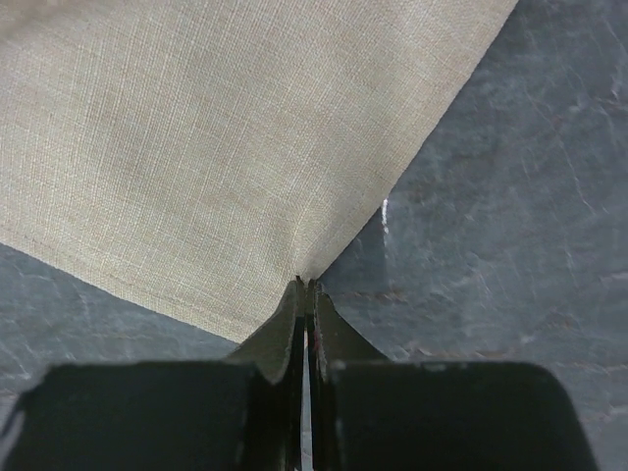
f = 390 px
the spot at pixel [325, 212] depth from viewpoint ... 6 inches
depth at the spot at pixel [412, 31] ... 5 inches
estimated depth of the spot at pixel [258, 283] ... 6 inches
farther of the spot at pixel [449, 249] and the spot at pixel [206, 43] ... The spot at pixel [449, 249]
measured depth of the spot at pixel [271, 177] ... 5 inches
